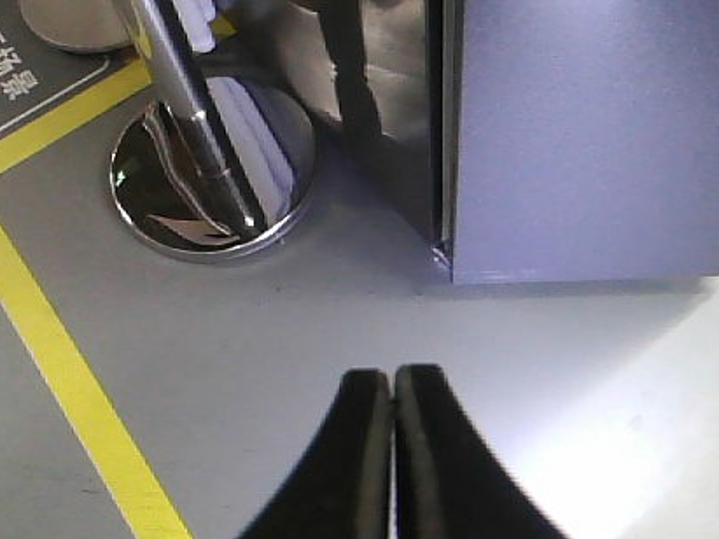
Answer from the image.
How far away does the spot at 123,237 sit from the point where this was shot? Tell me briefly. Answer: 1279 mm from the camera.
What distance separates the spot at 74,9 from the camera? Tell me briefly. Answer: Roughly 1417 mm from the viewpoint.
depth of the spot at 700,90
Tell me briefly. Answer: 743 mm, roughly.
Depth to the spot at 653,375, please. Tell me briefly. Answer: Around 1101 mm.
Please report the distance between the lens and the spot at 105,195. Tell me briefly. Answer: Roughly 1311 mm.
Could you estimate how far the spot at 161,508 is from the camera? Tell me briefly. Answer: The camera is 1126 mm from the spot at 161,508.
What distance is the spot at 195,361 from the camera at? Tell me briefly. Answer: About 1196 mm from the camera.
